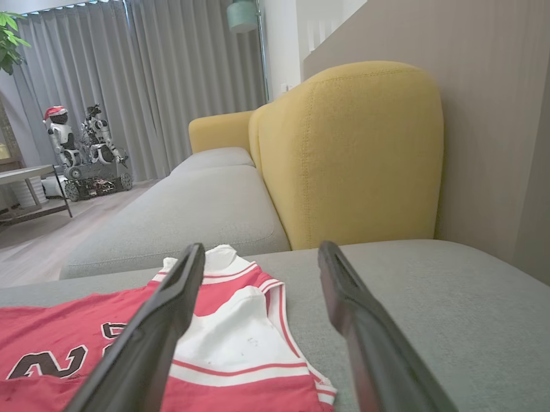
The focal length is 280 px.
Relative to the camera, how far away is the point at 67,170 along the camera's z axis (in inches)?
114.75

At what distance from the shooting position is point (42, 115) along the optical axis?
10.830 ft

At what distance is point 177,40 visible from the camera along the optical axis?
333.7cm

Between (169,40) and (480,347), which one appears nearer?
(480,347)

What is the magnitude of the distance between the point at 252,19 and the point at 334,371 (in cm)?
336.2

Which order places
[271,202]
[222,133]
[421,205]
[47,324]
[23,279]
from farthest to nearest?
[222,133] → [23,279] → [271,202] → [421,205] → [47,324]

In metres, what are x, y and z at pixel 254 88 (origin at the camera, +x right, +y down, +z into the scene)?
(-0.261, -1.432, 3.577)

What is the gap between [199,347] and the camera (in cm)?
25.8

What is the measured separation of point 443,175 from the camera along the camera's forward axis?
2.061ft

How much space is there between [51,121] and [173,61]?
153.6 centimetres

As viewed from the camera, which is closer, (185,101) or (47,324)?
(47,324)

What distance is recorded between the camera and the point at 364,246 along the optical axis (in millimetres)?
505

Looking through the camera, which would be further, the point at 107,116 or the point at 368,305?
the point at 107,116

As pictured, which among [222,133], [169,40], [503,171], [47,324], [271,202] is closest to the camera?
[47,324]

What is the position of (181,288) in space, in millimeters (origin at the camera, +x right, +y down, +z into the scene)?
(-29, 25, 83)

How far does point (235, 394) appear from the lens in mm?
212

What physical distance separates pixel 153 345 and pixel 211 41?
3.919 meters

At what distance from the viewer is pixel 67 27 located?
123.54 inches

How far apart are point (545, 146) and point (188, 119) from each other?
360.3cm

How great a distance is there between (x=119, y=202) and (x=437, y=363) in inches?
115.41

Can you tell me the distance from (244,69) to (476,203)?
346.2 centimetres

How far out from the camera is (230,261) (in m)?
0.438

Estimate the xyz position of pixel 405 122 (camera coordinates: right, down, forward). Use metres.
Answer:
(0.242, -0.155, 0.551)
